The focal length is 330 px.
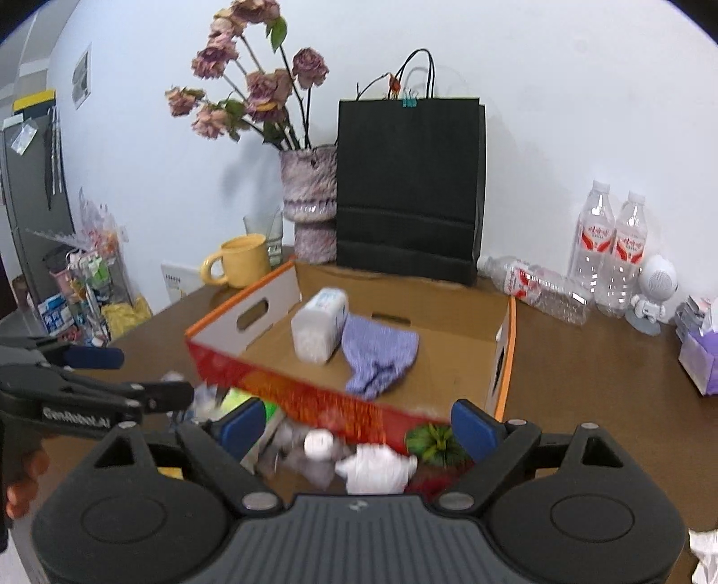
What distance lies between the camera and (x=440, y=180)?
1.559 feet

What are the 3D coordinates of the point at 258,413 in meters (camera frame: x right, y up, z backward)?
(-0.039, -0.035, -0.122)

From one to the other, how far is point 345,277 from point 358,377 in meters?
0.187

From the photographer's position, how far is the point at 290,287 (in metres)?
0.509

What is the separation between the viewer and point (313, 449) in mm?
286

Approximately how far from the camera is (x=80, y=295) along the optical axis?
4.670ft

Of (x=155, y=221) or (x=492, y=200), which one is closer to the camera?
(x=492, y=200)

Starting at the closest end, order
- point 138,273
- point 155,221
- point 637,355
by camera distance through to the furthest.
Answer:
point 637,355, point 155,221, point 138,273

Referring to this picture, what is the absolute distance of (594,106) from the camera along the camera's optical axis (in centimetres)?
36.4

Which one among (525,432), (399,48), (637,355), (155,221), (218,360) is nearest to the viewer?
(525,432)

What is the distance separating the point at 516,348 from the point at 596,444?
0.376 m

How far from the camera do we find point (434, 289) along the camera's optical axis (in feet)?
1.408

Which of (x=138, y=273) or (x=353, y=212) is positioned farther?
(x=138, y=273)

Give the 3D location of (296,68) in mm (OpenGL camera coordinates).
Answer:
(-102, 411, -415)

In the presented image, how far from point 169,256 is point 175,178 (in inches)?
13.88

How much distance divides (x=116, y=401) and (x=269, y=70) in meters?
0.799

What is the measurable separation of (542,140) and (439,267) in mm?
301

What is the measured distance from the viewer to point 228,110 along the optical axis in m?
0.515

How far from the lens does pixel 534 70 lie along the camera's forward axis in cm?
38.6

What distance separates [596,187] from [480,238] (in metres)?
0.238

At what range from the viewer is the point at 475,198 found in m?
0.456

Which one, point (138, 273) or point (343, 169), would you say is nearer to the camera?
point (343, 169)

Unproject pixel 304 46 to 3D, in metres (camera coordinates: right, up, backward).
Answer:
(-0.123, 0.611, -0.538)
